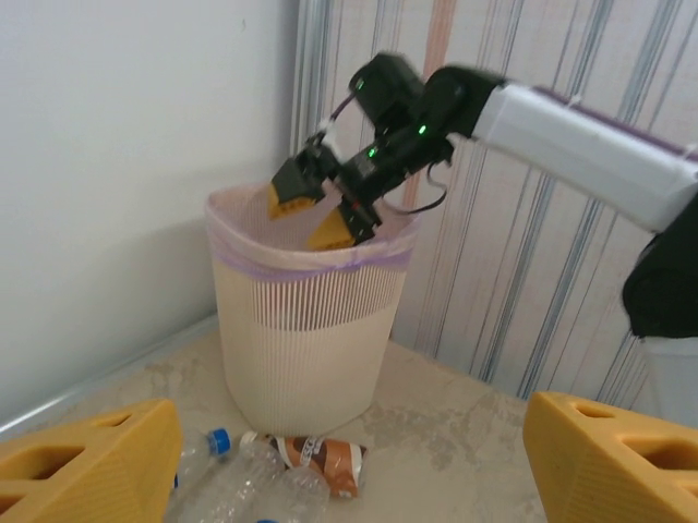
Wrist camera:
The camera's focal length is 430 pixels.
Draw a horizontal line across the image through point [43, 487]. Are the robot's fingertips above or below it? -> above
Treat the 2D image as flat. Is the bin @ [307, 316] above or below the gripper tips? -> above
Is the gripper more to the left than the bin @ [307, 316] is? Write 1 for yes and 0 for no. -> 0
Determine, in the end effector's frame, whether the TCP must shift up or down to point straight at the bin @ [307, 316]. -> down
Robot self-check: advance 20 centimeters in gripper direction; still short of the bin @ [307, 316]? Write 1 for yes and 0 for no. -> 1
